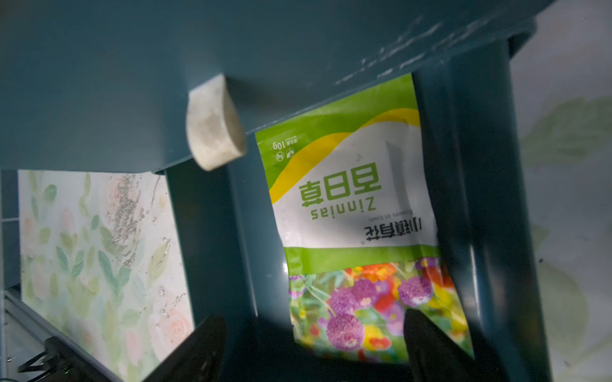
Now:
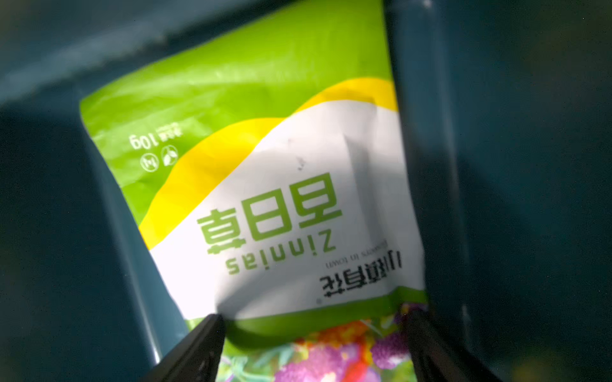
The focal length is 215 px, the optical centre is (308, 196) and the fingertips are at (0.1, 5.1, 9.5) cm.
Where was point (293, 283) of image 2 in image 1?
[348, 229]
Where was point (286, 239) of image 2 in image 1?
[346, 200]
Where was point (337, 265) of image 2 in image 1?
[376, 220]
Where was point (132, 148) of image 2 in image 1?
[273, 149]
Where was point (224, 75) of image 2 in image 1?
[323, 111]
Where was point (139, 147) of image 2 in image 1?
[276, 148]
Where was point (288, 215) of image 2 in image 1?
[348, 186]
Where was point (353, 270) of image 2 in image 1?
[387, 225]
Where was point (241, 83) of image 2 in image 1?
[330, 114]
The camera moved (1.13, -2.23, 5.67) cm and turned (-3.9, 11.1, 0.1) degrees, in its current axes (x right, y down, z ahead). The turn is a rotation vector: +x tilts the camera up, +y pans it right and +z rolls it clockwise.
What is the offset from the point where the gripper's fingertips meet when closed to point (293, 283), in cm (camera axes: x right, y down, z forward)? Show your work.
Match in image 1: (348, 229)
Lens distortion: small
Corrected for the turn = (348, 229) rotated by (3.9, -11.1, -0.1) degrees = (306, 214)
Parallax in y = 214 - 283 = -69 px
Pixels from centre = 214 - 196 = 18 px
Depth = (focal length * move down - pixels from centre * move ahead) / parallax = (215 * (-2.23) - 18 * 5.67) / (-69) = (-479.45 - 102.06) / (-69) = -581.51 / (-69) = 8.4 cm
Right of the camera ~ -0.6 cm
Down from the camera ~ 3.2 cm
Offset = (right, down, depth) - fingertips = (-0.6, 3.2, 8.4) - (0.1, 5.1, 9.5) = (-0.7, -1.9, -1.1) cm
Between the fingers? no
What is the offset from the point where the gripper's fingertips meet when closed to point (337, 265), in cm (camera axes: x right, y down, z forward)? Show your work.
Match in image 1: (376, 220)
Lens distortion: small
Corrected for the turn = (376, 220) rotated by (3.9, -11.1, -0.1) degrees = (332, 204)
Parallax in y = 204 - 265 = -61 px
Pixels from centre = 204 - 196 = 8 px
Depth = (focal length * move down - pixels from centre * move ahead) / parallax = (215 * (-2.23) - 8 * 5.67) / (-61) = (-479.45 - 45.36) / (-61) = -524.81 / (-61) = 8.6 cm
Right of the camera ~ 1.2 cm
Down from the camera ~ 2.6 cm
Offset = (right, down, depth) - fingertips = (1.2, 2.6, 8.6) - (0.1, 5.1, 9.5) = (1.1, -2.5, -0.9) cm
Between the fingers? no
